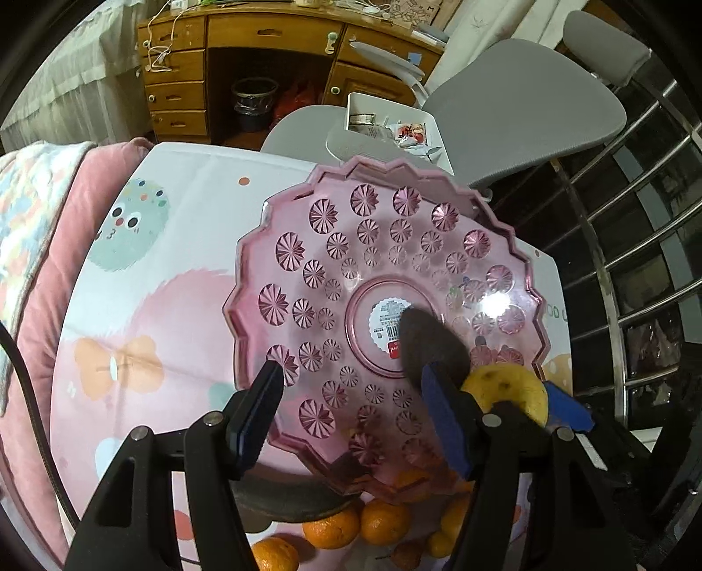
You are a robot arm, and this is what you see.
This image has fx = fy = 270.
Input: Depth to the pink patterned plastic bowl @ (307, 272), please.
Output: ~20.1 centimeters
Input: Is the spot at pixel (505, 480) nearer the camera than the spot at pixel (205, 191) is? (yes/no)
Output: yes
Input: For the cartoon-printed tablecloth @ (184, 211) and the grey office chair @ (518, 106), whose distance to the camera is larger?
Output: the grey office chair
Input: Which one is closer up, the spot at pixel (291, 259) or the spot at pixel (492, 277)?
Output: the spot at pixel (291, 259)
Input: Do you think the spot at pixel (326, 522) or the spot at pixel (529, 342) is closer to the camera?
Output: the spot at pixel (326, 522)
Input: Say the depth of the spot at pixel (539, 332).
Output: ~20.4 centimeters
